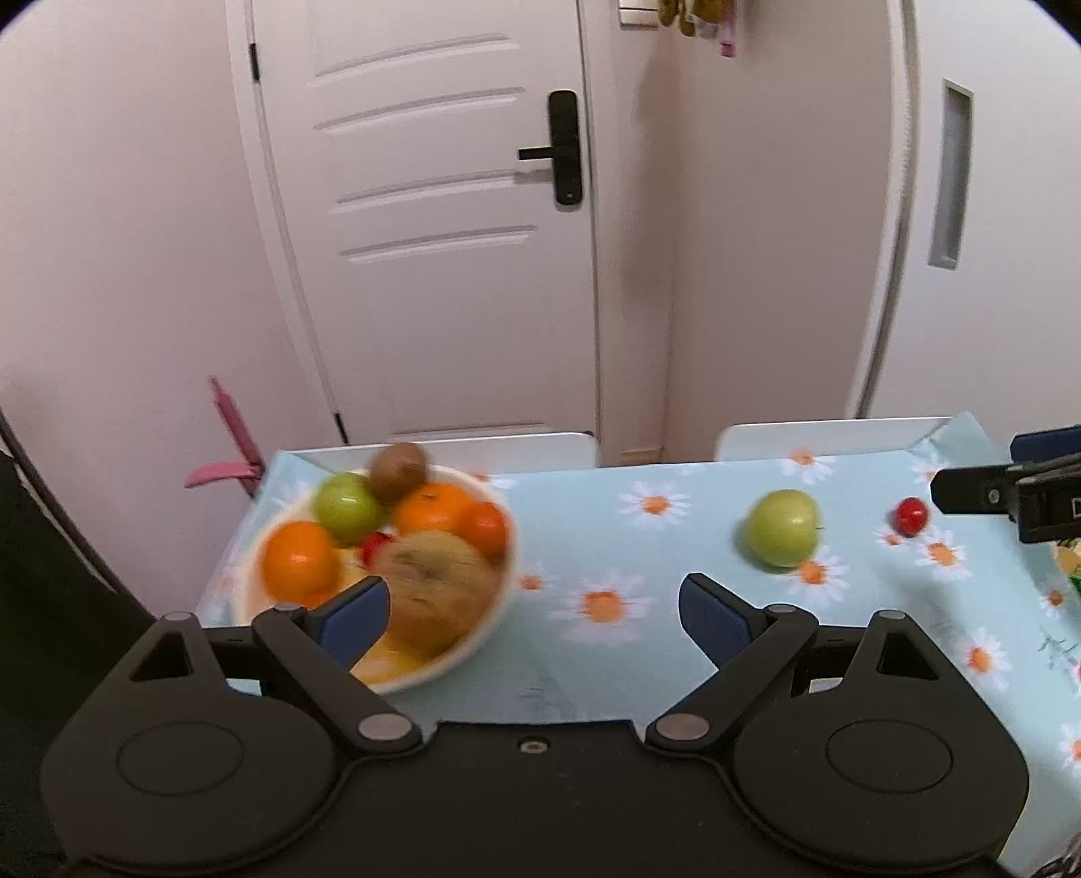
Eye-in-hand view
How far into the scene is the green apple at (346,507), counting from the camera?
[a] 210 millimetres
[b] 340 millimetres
b
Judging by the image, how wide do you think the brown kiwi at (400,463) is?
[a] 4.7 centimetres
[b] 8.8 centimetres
a
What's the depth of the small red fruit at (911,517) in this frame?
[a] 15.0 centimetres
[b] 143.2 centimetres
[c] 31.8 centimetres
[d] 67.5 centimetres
c
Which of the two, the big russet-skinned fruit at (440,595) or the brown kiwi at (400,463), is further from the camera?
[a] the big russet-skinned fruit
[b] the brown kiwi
b
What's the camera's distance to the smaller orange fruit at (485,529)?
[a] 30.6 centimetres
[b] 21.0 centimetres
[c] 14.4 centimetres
a
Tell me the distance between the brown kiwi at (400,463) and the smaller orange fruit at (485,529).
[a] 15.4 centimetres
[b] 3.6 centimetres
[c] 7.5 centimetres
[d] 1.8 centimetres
c
